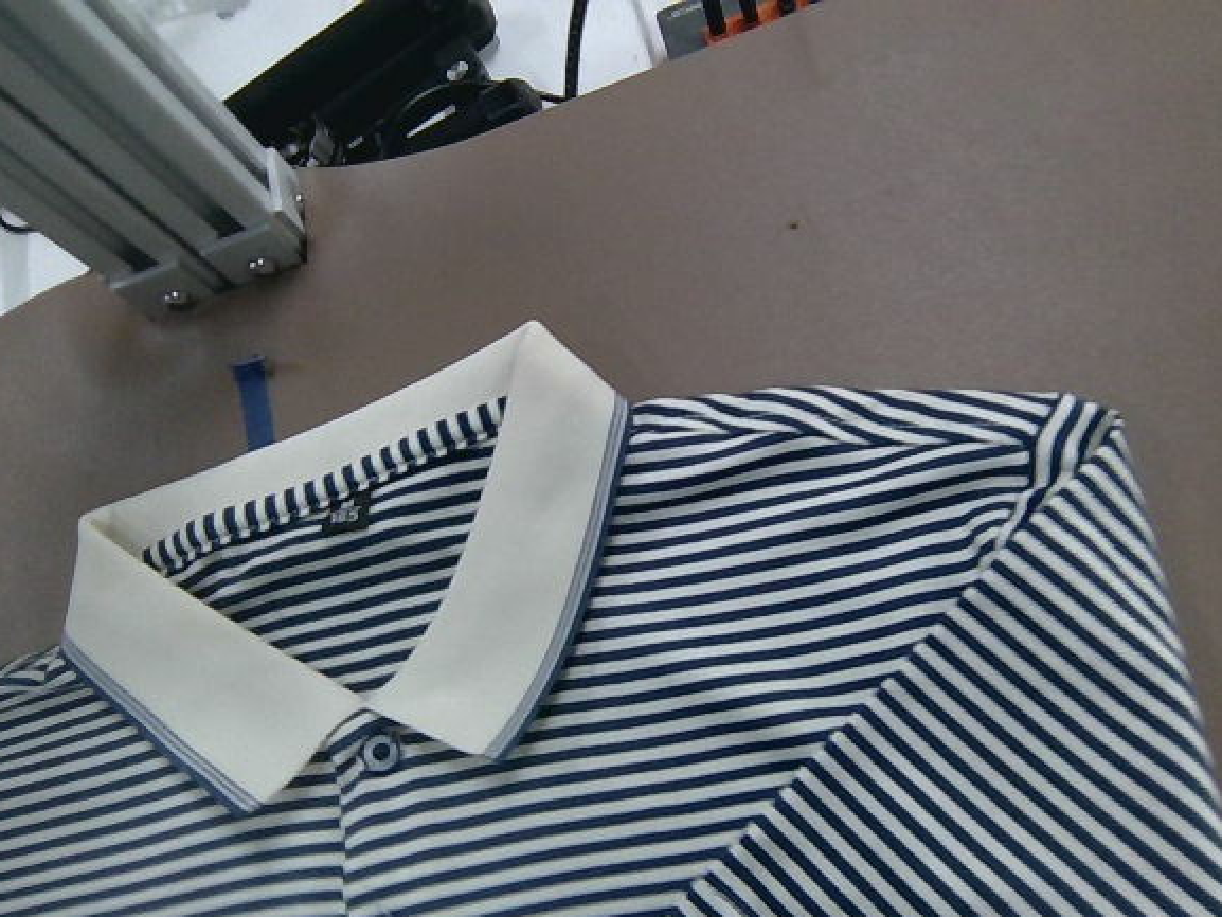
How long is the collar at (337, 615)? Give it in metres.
0.158 metres
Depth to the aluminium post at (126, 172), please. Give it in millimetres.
286 millimetres
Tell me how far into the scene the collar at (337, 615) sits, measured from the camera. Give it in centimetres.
29.6 centimetres
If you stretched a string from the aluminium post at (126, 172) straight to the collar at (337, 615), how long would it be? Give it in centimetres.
14.4 centimetres
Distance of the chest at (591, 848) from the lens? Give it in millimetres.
257 millimetres
